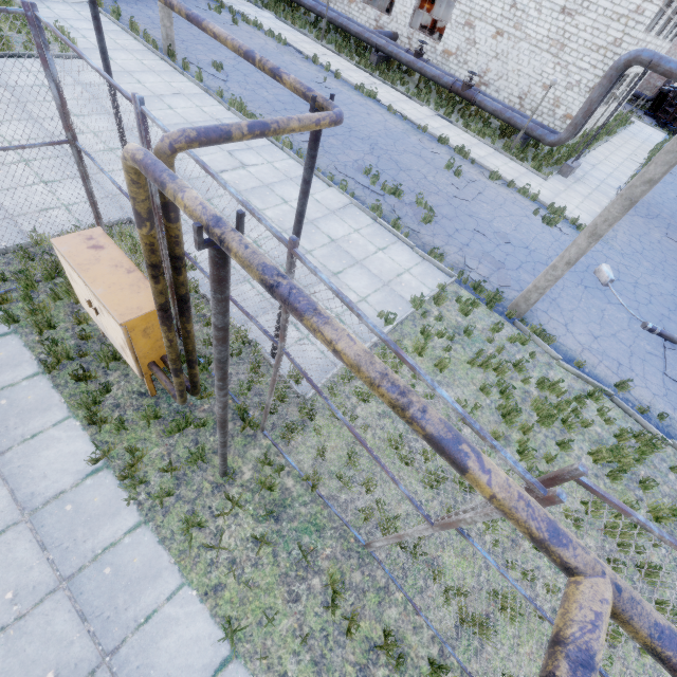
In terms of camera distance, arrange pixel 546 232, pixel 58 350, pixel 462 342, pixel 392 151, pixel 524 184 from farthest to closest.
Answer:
pixel 524 184, pixel 392 151, pixel 546 232, pixel 462 342, pixel 58 350

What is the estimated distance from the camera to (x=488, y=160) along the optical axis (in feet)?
55.3

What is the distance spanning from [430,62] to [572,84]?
8.38 meters

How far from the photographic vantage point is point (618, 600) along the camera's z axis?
1139 millimetres

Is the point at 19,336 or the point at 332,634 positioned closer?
the point at 332,634

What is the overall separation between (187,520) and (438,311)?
7127 millimetres

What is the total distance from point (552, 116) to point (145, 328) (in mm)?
26555

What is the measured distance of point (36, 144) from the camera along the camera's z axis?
502cm

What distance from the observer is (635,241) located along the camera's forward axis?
15.4 metres

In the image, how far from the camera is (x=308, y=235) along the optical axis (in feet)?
30.9

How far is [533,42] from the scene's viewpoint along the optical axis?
19938mm

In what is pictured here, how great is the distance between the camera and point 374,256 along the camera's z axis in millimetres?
9633

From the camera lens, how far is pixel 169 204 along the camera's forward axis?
2.46 meters

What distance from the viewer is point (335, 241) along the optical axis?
9.58 meters

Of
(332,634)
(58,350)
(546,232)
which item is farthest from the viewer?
(546,232)

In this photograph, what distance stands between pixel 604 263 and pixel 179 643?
15.4m

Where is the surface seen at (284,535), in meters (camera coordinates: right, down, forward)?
(-0.80, 2.89, 4.96)

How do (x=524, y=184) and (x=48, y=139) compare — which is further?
(x=524, y=184)

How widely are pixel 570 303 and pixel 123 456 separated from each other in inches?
490

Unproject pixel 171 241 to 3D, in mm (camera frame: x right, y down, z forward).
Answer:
(-1333, -775, 2709)

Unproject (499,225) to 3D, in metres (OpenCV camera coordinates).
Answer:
(6.11, -4.27, 12.82)

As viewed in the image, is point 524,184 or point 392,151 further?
point 524,184

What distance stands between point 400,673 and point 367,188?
40.0ft
